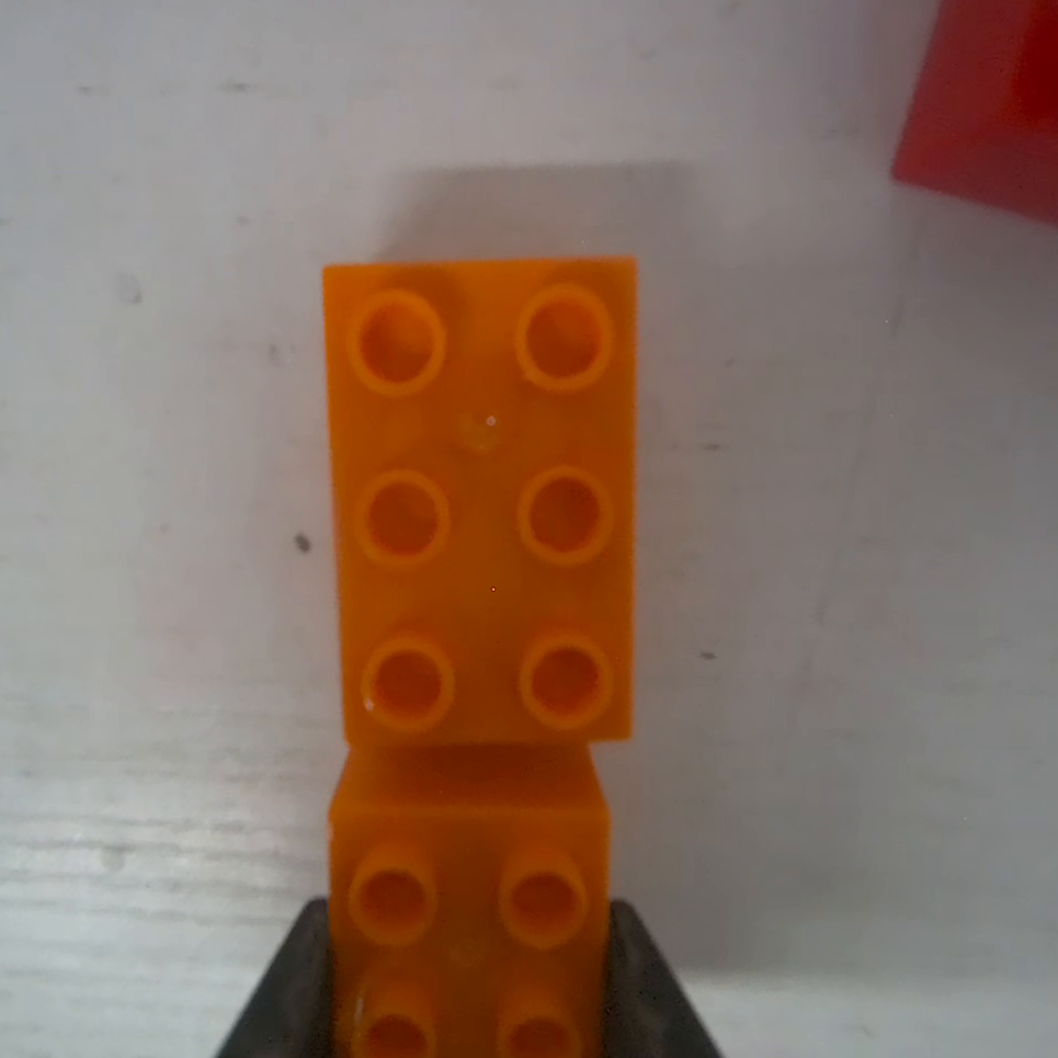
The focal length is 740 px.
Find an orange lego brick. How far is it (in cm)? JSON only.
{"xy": [476, 354], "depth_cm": 7.4}
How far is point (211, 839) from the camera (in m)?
0.10
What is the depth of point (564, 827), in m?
0.08
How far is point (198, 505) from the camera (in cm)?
9.6
